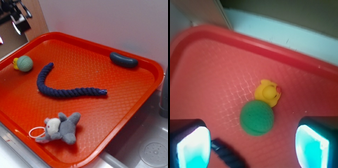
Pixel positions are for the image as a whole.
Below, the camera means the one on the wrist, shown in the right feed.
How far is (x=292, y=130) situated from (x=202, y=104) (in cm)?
13.3

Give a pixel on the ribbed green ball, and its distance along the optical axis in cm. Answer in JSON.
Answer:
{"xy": [256, 118], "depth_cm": 12.4}

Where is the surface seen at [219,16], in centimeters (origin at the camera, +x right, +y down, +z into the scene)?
(-4.4, -8.5, 14.1)

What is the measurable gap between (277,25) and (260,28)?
0.090 feet

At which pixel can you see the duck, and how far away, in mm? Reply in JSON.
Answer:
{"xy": [267, 92], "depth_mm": 134}

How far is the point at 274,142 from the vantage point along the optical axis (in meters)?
0.154

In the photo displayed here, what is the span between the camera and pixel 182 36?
166mm

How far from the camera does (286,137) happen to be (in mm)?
153

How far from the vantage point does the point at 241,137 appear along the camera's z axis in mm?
157

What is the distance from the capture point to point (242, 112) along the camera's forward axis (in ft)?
0.424

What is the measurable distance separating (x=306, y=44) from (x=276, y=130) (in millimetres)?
130

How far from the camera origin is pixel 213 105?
0.543ft

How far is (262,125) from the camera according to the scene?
0.403 ft

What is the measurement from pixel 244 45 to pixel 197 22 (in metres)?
0.090

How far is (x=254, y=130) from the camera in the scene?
12.3 centimetres

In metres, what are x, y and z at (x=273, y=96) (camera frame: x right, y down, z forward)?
(0.023, 0.015, 0.134)
